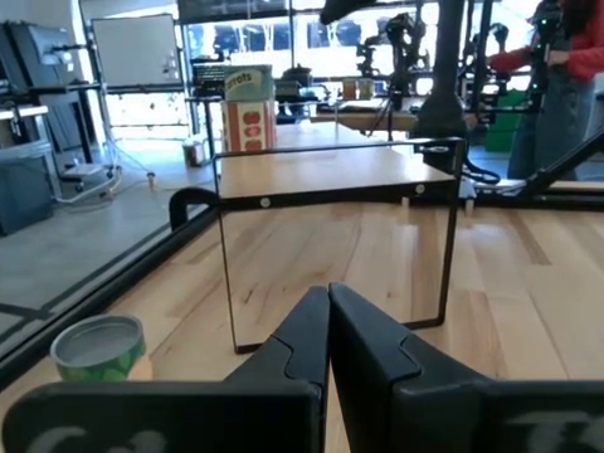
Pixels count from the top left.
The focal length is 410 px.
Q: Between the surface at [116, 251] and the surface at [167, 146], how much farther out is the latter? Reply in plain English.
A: 1.98 meters behind.
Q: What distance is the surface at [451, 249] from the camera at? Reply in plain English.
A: Its depth is about 0.37 meters.
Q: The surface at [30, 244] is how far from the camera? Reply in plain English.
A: The depth is 2.80 meters.
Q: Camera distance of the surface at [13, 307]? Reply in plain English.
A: Depth: 2.03 meters.
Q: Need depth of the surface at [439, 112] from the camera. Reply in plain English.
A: Close to 0.67 meters.
